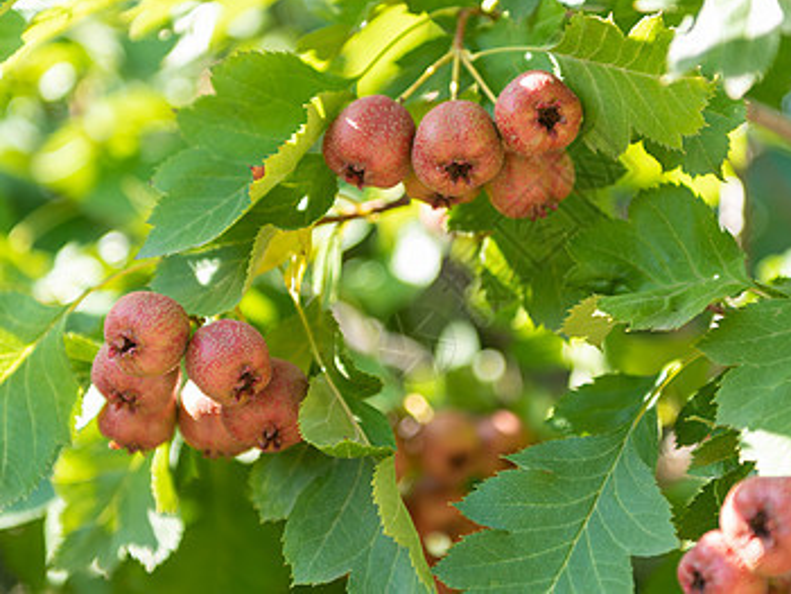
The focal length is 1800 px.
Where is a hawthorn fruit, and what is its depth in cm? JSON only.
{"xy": [369, 143], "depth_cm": 34.7}
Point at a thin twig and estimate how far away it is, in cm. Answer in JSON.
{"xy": [364, 211], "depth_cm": 40.1}
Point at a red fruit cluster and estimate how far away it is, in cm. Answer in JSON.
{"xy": [464, 147], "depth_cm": 34.0}
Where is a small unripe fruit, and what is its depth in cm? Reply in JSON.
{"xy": [776, 522], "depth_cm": 29.6}
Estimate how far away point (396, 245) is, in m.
0.514
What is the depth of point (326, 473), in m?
0.367
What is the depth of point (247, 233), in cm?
36.4
